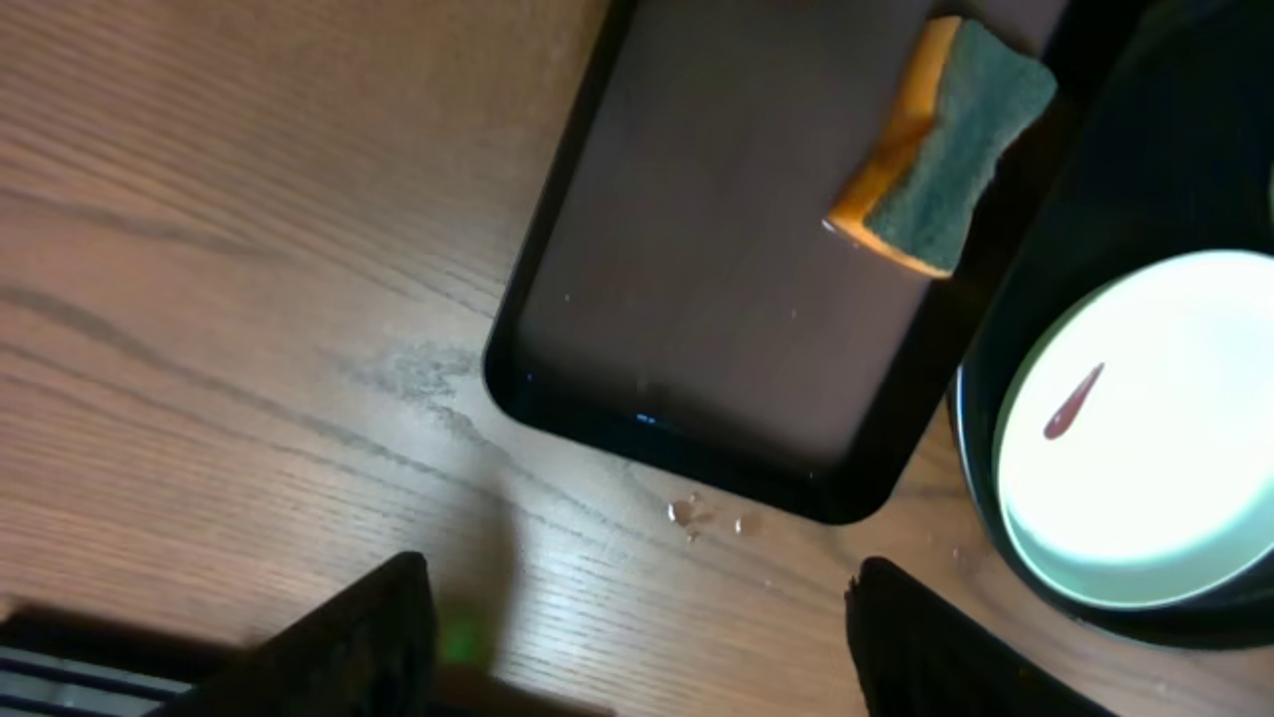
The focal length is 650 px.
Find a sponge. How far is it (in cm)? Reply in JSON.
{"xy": [976, 92], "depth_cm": 25.3}
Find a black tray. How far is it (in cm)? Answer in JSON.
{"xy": [1161, 196], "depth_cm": 30.2}
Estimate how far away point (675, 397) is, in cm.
30.5
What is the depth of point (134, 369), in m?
0.278
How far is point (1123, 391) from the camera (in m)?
0.324
